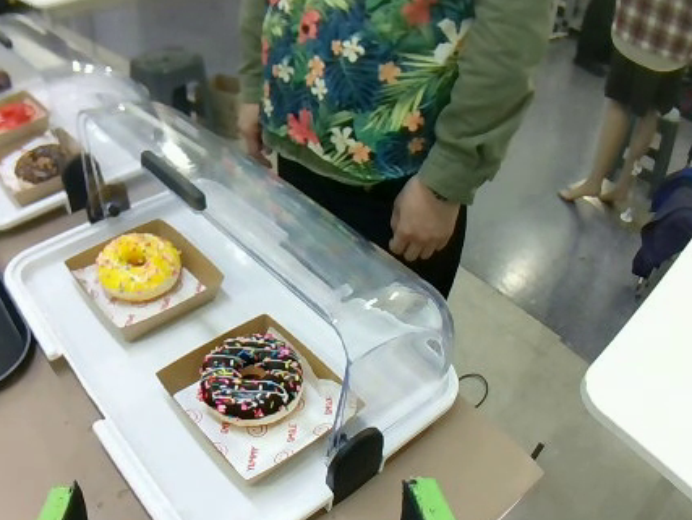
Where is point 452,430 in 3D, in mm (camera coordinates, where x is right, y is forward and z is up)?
(101, 519, -154)

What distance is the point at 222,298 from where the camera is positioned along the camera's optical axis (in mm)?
618

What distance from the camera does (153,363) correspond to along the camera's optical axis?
0.539m

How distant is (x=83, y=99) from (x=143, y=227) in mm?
177

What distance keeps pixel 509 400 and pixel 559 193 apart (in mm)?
1190

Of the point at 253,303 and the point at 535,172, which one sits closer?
the point at 253,303

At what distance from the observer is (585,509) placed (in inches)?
52.46

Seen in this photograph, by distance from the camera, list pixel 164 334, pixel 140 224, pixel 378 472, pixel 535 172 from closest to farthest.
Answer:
pixel 378 472 → pixel 164 334 → pixel 140 224 → pixel 535 172

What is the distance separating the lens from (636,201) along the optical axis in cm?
244.5

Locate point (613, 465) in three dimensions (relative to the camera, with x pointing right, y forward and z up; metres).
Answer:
(0.750, 1.437, -0.545)

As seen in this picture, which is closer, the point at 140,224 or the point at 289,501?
the point at 289,501

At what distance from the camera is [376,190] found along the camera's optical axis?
872mm

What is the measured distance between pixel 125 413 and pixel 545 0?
1.971ft

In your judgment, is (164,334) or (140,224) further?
(140,224)

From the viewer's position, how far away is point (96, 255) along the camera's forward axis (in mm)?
638

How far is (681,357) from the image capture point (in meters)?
0.614

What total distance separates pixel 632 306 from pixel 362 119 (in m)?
1.587

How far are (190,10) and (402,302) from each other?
3650 mm

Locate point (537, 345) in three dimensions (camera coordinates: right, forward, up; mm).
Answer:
(603, 1765, -259)

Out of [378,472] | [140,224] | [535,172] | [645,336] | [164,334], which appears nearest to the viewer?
[378,472]

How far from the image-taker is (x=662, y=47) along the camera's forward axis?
170.5 centimetres

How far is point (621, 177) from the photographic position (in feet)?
7.603

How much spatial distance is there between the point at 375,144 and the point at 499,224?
155.9 cm
